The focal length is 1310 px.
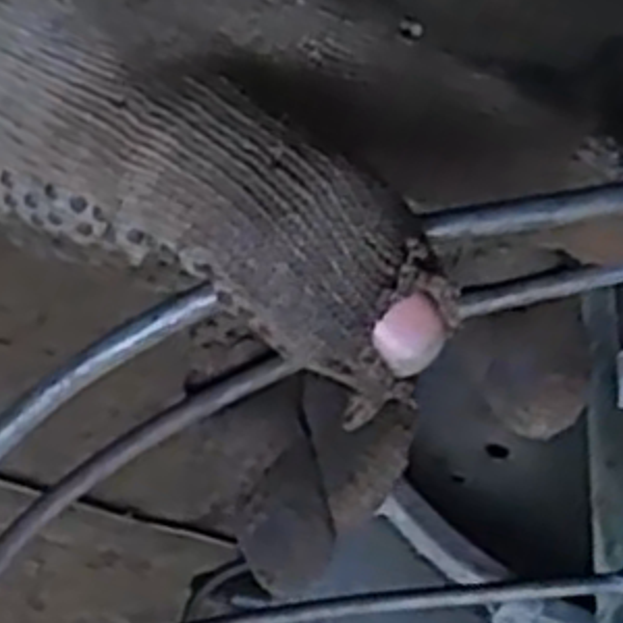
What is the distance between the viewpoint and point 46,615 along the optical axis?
1318 mm

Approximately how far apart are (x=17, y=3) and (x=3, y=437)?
0.070 metres

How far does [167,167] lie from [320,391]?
0.088 metres

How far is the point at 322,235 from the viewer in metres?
0.185

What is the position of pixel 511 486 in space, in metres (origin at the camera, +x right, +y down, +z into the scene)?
(0.068, 0.060, 0.444)

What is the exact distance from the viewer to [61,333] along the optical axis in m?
1.549

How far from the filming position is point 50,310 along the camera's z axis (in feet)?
5.146

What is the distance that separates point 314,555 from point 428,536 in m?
0.163

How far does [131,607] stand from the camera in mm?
1340

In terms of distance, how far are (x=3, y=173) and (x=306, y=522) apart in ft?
0.314

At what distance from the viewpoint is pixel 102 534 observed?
1.391 m

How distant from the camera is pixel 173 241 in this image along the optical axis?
19.4 centimetres

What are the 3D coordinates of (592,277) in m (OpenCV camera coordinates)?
(0.059, -0.007, 0.274)

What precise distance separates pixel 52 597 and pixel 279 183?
1.219 metres

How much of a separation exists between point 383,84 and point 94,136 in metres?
0.054

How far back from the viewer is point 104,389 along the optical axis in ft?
4.887

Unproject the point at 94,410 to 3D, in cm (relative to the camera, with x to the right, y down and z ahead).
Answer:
(-24.9, 11.3, 149.8)

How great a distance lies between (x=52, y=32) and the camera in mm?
207
